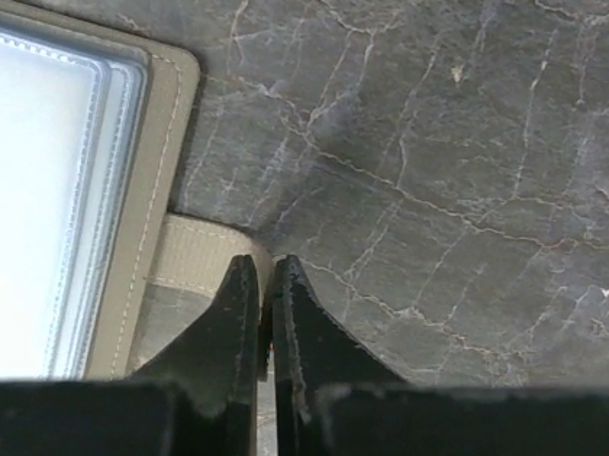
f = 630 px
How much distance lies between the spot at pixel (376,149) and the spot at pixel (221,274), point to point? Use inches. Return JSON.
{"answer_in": 2}

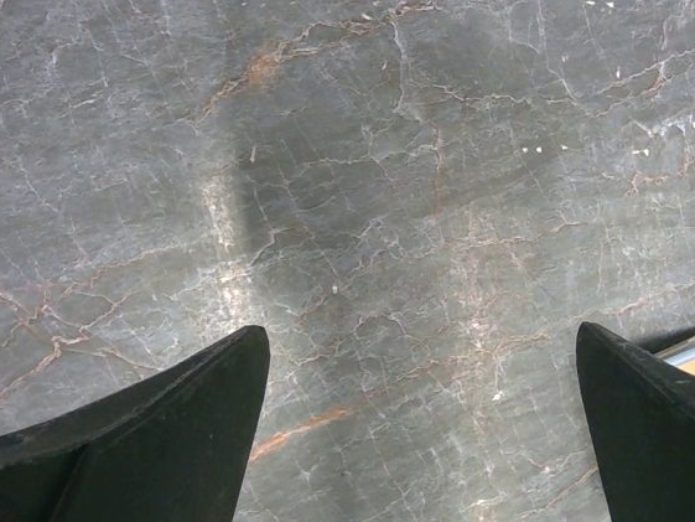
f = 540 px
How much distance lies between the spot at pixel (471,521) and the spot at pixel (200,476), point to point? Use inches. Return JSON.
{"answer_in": 9}

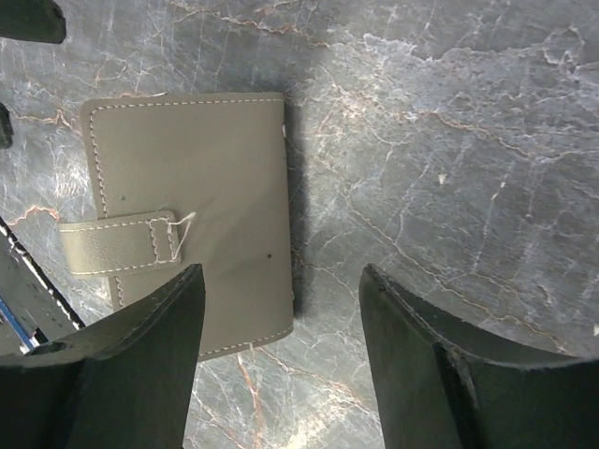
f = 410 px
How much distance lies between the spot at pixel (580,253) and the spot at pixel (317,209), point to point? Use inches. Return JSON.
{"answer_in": 4}

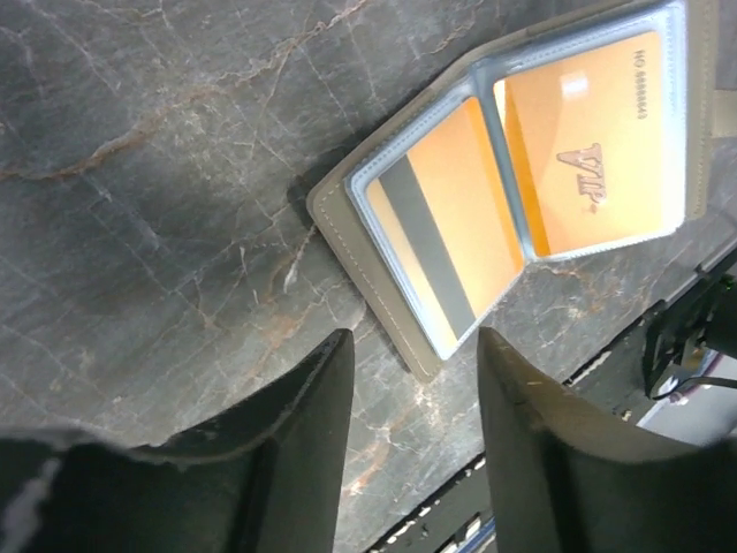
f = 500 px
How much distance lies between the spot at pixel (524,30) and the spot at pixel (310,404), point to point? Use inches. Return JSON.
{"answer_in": 6}

